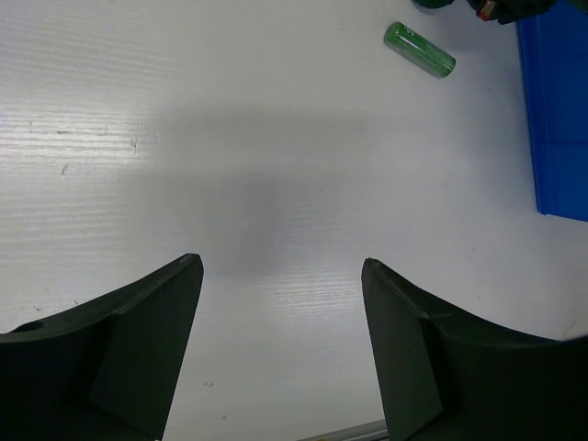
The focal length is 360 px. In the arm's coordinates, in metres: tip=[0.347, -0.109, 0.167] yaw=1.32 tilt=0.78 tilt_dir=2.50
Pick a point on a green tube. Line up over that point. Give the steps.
Green tube: pixel (401, 39)
Going straight down, the gripper lands at: (218, 213)
Error right in the image ≈ 0.150 m
Error up in the image ≈ 0.144 m
Image right, in the arm's axes = (cos(yaw), sin(yaw)) = (cos(1.32), sin(1.32)) = (0.248, 0.969)
Image up, in the arm's axes = (-sin(yaw), cos(yaw)) = (-0.969, 0.248)
Move = error right * image right + error up * image up = 0.150 * (0.248, 0.969) + 0.144 * (-0.969, 0.248) = (-0.102, 0.181) m
Target = tip + move = (0.347, -0.109) + (-0.102, 0.181) = (0.245, 0.072) m
Length of the move = sqrt((-0.102)^2 + 0.181^2) = 0.208 m
Already lined up (within 0.02 m)? 0.208 >= 0.02, so no
